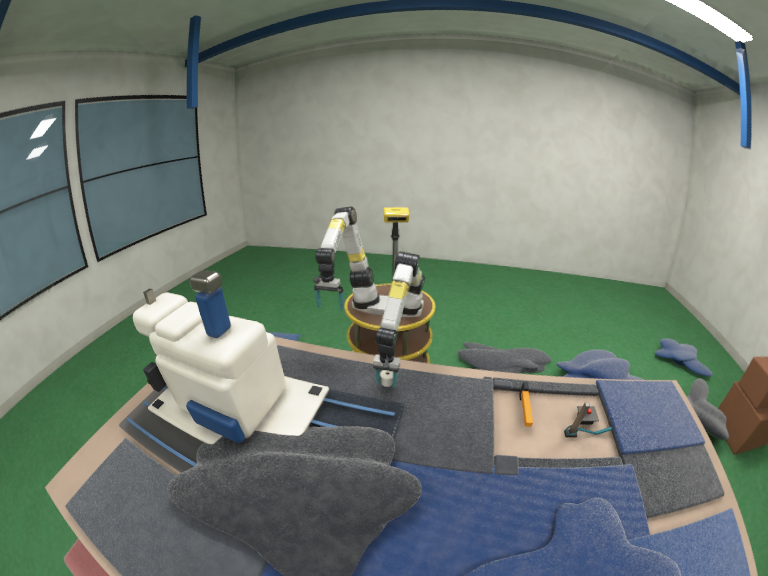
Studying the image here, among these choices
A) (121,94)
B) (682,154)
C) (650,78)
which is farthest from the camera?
(682,154)

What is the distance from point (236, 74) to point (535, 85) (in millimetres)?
5517

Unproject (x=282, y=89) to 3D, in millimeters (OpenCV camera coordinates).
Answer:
(-1861, -3640, 4518)

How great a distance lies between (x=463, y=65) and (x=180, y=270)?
224.93 inches

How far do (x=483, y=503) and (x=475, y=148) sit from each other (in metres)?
4.663

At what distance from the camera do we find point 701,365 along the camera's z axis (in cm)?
205.6

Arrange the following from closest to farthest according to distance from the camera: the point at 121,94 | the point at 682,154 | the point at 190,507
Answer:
1. the point at 190,507
2. the point at 121,94
3. the point at 682,154

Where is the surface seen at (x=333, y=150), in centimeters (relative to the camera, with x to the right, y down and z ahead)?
(-87.6, -238.6, 484.5)

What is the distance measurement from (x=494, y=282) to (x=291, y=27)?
15.280 ft

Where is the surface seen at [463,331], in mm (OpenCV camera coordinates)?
(867, 475, 3208)

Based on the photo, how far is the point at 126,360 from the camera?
2.515 metres

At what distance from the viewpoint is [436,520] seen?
775 millimetres

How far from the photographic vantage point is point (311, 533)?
67.4 cm

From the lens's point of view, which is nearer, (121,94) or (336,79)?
(121,94)

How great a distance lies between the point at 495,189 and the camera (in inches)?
175.95

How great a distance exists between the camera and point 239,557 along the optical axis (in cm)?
59.8

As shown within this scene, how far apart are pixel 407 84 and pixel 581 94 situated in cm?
283.3

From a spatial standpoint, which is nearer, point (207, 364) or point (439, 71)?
point (207, 364)

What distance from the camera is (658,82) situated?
272.8 cm

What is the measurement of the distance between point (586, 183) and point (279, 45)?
5.630 metres

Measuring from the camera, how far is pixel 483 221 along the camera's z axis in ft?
15.570

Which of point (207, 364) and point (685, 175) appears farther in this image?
point (685, 175)

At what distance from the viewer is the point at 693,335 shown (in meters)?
2.723
